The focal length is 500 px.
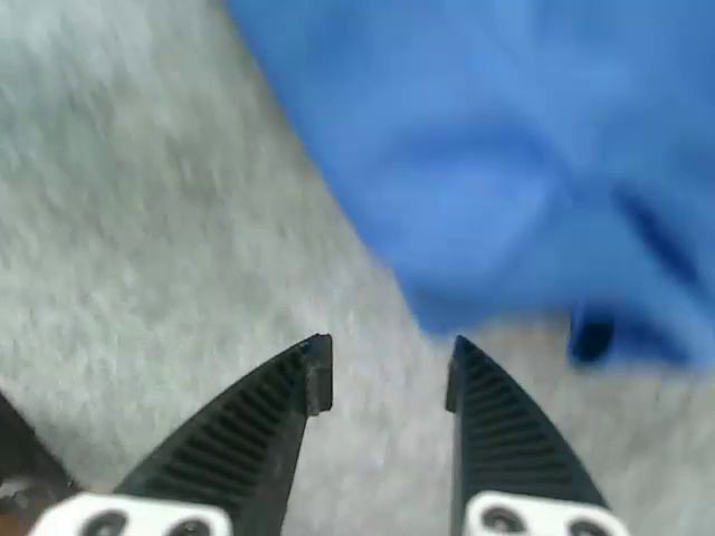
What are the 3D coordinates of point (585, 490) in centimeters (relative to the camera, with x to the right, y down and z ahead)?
(3.5, 3.6, 8.1)

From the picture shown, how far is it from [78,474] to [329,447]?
0.12m

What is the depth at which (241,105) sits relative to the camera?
6.66 inches

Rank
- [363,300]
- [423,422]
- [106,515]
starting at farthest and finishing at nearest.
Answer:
[423,422], [363,300], [106,515]

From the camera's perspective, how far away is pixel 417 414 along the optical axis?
22.3cm

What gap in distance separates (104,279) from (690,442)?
262mm

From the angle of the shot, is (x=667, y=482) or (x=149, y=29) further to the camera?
(x=667, y=482)

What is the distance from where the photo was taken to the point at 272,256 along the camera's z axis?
19.2 centimetres

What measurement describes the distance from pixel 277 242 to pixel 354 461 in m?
0.11

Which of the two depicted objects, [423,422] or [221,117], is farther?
[423,422]

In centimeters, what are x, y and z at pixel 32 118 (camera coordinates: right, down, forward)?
(-11.4, -5.1, 17.1)

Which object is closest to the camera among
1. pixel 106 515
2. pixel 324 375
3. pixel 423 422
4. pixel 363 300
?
pixel 106 515

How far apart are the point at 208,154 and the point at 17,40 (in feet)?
0.22

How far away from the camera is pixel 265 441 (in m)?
0.09

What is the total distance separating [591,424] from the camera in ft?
0.74

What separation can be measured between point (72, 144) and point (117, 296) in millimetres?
60

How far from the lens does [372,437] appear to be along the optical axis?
0.751ft

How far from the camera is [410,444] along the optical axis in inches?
9.09

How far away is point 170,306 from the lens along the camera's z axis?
201 millimetres

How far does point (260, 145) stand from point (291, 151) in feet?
0.03

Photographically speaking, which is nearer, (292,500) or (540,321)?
(540,321)

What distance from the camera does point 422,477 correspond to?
23.9 centimetres

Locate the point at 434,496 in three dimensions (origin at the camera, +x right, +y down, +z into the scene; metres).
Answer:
(0.032, 0.110, 0.244)
